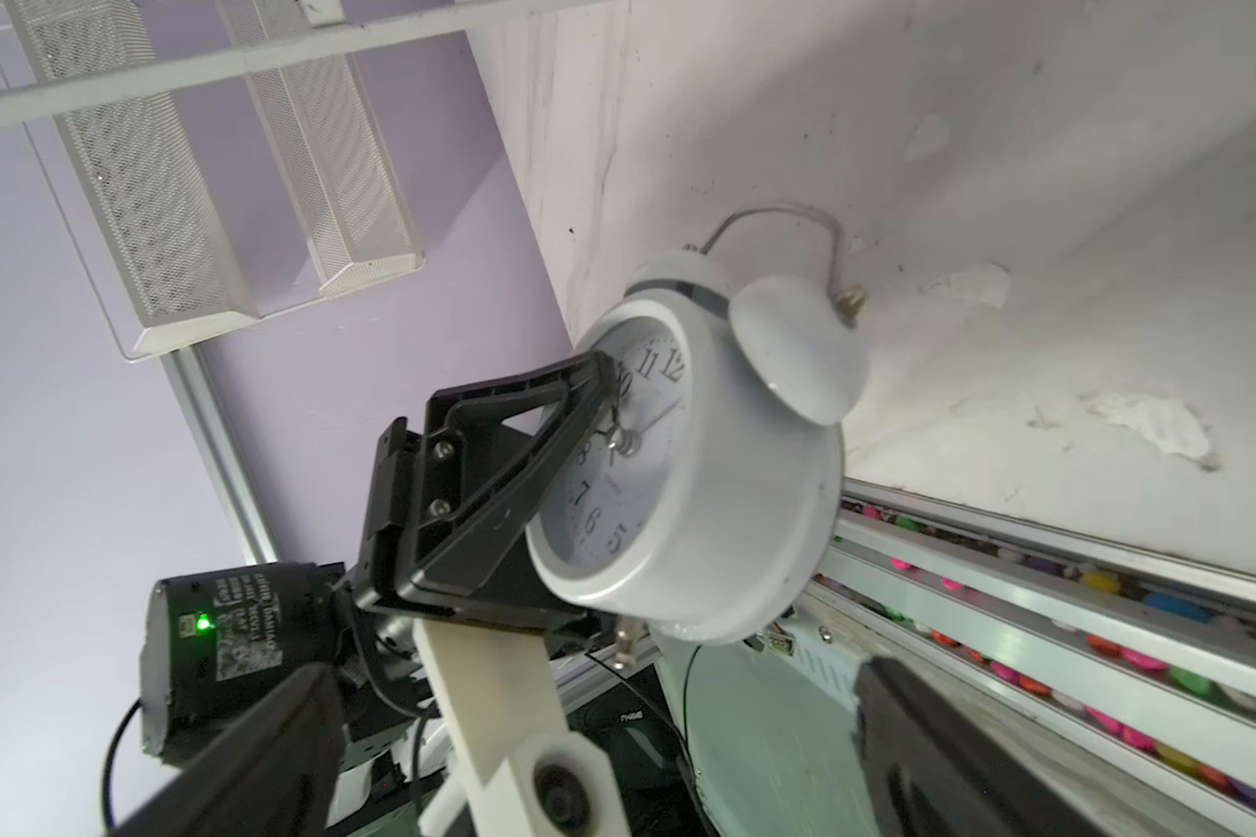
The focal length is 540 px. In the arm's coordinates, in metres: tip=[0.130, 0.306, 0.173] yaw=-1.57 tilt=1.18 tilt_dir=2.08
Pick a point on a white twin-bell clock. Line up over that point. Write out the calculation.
White twin-bell clock: at (716, 549)
Where the gripper would land: (1182, 366)
Error right in the picture ≈ -0.014 m
Error up in the picture ≈ -0.010 m
Picture right, in the arm's axes = (cos(yaw), sin(yaw)) = (cos(-1.57), sin(-1.57)) = (0.001, -1.000)
Picture up, in the arm's axes = (-sin(yaw), cos(yaw)) = (1.000, 0.001)
Move = error right × picture right + error up × picture up = -0.014 × (0.001, -1.000) + (-0.010) × (1.000, 0.001) = (-0.010, 0.014) m
New position = tip + move = (0.130, 0.306) + (-0.010, 0.014) = (0.120, 0.320) m
Length of the move = √((-0.010)² + 0.014²) = 0.017 m
Already lined up (within 0.02 m)? 0.017 < 0.02, so yes
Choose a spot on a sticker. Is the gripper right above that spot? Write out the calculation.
Sticker: at (246, 612)
Where the gripper would land: (1182, 366)
Error right in the picture ≈ -0.089 m
Error up in the picture ≈ -0.099 m
Picture right, in the arm's axes = (cos(yaw), sin(yaw)) = (cos(-1.57), sin(-1.57)) = (0.001, -1.000)
Picture up, in the arm's axes = (-sin(yaw), cos(yaw)) = (1.000, 0.001)
Move = error right × picture right + error up × picture up = -0.089 × (0.001, -1.000) + (-0.099) × (1.000, 0.001) = (-0.099, 0.089) m
New position = tip + move = (0.130, 0.306) + (-0.099, 0.089) = (0.031, 0.395) m
Length of the move = √((-0.099)² + 0.089²) = 0.133 m
Lined up (within 0.02 m)? 0.133 ≥ 0.02, so no
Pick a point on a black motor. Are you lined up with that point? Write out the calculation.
Black motor: at (179, 687)
Where the gripper would land: (1182, 366)
Error right in the picture ≈ -0.071 m
Error up in the picture ≈ -0.093 m
Picture right, in the arm's axes = (cos(yaw), sin(yaw)) = (cos(-1.57), sin(-1.57)) = (0.001, -1.000)
Picture up, in the arm's axes = (-sin(yaw), cos(yaw)) = (1.000, 0.001)
Move = error right × picture right + error up × picture up = -0.071 × (0.001, -1.000) + (-0.093) × (1.000, 0.001) = (-0.093, 0.071) m
New position = tip + move = (0.130, 0.306) + (-0.093, 0.071) = (0.037, 0.377) m
Length of the move = √((-0.093)² + 0.071²) = 0.117 m
Lined up (within 0.02 m)? 0.117 ≥ 0.02, so no
